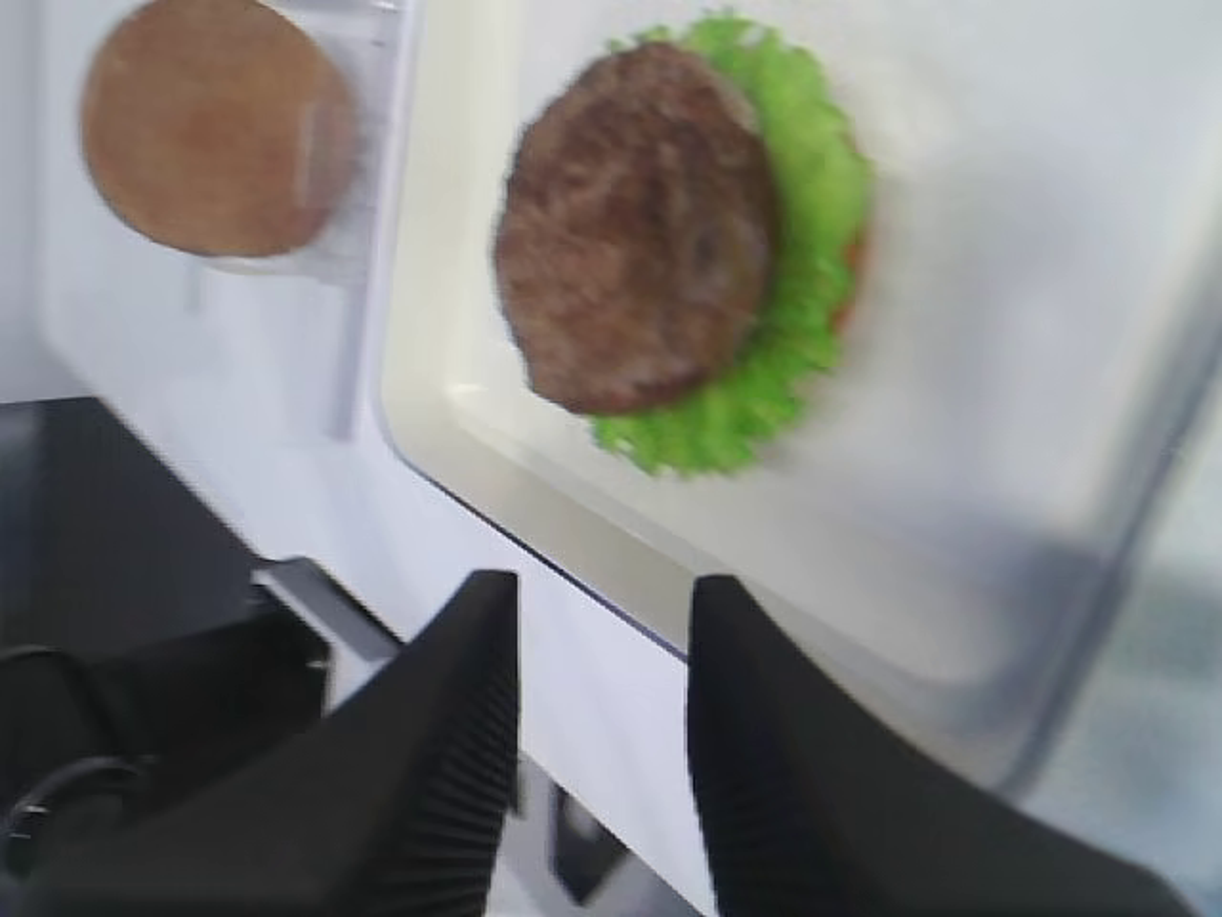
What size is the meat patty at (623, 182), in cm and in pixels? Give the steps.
Real span ≈ 8.1 cm
Edges: (595, 64), (674, 397)
Span in the image = √((674 - 595)² + (397 - 64)²) = 342 px
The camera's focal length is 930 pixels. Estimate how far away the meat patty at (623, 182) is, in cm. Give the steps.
Depth = focal length × real span / span in the image = 930 × 8.1 / 342 = 22.0 cm
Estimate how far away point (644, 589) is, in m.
0.271
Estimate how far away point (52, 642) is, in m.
0.843
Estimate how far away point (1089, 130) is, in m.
0.183
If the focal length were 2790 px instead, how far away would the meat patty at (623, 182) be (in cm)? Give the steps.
Depth = focal length × real span / span in the image = 2790 × 8.1 / 342 = 66.1 cm
